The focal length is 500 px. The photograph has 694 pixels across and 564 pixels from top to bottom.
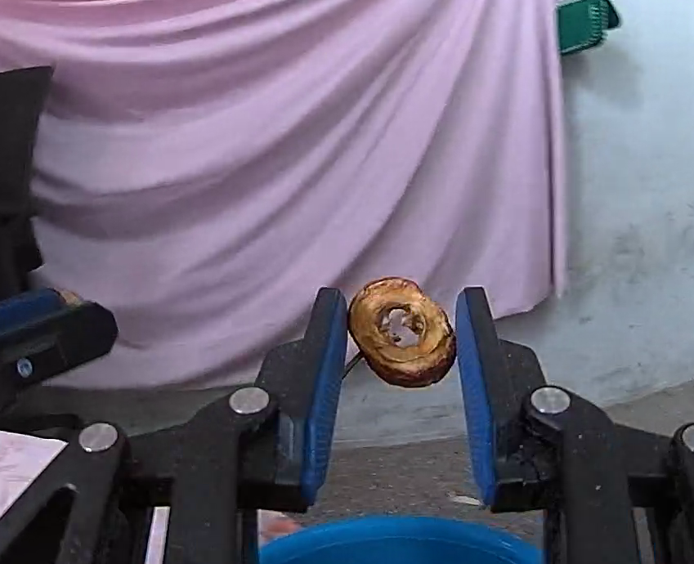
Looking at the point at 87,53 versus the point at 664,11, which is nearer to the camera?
the point at 87,53

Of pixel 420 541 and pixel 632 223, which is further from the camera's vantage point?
pixel 632 223

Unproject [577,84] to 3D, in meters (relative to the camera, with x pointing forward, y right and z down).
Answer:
(1.094, 0.580, -0.481)

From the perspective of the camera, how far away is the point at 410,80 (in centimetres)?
102.7

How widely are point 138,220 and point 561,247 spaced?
955 mm

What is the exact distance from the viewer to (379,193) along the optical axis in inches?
41.32

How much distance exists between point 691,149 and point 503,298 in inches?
29.33

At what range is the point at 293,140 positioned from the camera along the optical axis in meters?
1.021

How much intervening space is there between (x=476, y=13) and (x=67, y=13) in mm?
950

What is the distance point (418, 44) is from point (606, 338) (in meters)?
0.928

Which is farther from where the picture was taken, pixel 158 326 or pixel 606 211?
pixel 606 211

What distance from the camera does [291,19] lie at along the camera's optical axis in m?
0.965

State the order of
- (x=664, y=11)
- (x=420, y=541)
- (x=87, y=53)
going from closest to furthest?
(x=420, y=541)
(x=87, y=53)
(x=664, y=11)

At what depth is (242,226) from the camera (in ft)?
3.450

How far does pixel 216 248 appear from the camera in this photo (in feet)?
3.456

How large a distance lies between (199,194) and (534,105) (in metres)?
0.768

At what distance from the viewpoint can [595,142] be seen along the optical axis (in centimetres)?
113.2

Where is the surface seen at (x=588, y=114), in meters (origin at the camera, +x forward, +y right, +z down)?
(1.115, 0.614, -0.407)

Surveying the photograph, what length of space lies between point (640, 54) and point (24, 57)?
1.579 m

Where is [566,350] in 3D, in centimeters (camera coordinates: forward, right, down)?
(124.8, 57.7, 20.1)

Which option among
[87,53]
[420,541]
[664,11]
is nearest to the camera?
[420,541]

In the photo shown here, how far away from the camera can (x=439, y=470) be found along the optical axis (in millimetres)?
1142

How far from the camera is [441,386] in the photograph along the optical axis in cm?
123.5
